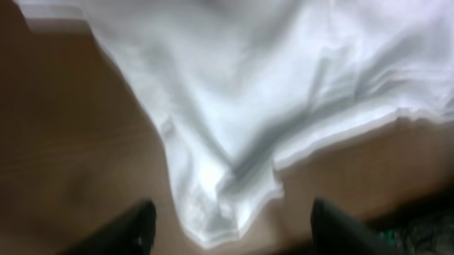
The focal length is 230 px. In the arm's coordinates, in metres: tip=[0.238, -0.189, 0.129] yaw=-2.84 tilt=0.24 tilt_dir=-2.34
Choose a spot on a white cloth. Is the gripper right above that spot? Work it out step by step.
White cloth: at (265, 78)
Going straight down, the gripper lands at: (198, 115)
Gap right in the image ≈ 0.065 m
Gap up in the image ≈ 0.034 m
Image right, in the arm's axes = (cos(yaw), sin(yaw)) = (cos(-2.84), sin(-2.84)) = (-0.955, -0.297)
Image up, in the arm's axes = (-sin(yaw), cos(yaw)) = (0.297, -0.955)
Move = gap right × image right + gap up × image up = 0.065 × (-0.955, -0.297) + 0.034 × (0.297, -0.955) = (-0.052, -0.052) m
Goal = tip + move = (0.238, -0.189) + (-0.052, -0.052) = (0.186, -0.241) m
Distance to move = √((-0.052)² + (-0.052)²) = 0.074 m
Lined up (within 0.02 m)? 0.074 ≥ 0.02, so no
